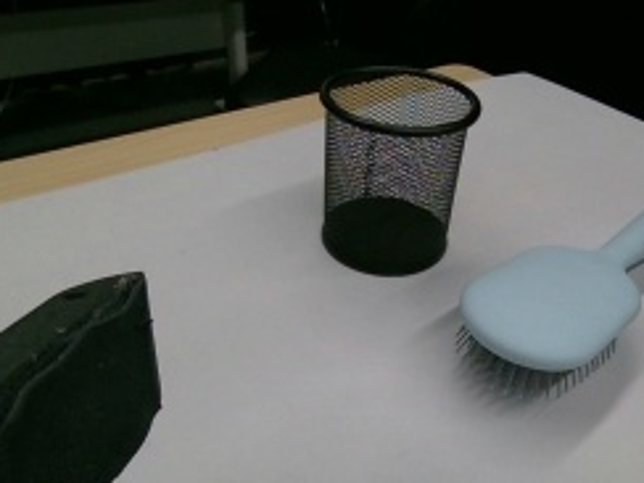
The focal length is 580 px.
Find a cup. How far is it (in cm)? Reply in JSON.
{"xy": [384, 98], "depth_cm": 35.7}
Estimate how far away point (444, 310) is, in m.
0.34
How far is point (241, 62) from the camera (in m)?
1.73
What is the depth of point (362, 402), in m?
0.28
